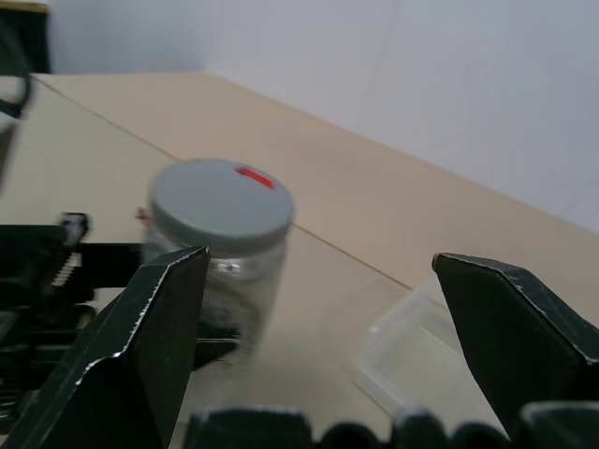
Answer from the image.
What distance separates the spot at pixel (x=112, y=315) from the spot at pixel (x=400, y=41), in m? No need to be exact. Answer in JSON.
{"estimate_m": 0.68}

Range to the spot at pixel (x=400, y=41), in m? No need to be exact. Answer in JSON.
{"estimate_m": 0.62}

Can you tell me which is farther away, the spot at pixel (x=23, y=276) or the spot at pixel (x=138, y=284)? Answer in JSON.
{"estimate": "spot at pixel (x=23, y=276)"}

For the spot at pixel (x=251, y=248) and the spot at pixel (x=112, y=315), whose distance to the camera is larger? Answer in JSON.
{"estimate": "spot at pixel (x=251, y=248)"}

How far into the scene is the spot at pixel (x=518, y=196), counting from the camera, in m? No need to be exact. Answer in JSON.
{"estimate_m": 0.59}

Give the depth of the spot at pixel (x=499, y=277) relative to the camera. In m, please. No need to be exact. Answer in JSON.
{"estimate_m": 0.07}

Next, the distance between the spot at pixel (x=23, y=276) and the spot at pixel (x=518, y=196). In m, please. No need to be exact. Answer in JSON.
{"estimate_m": 0.65}

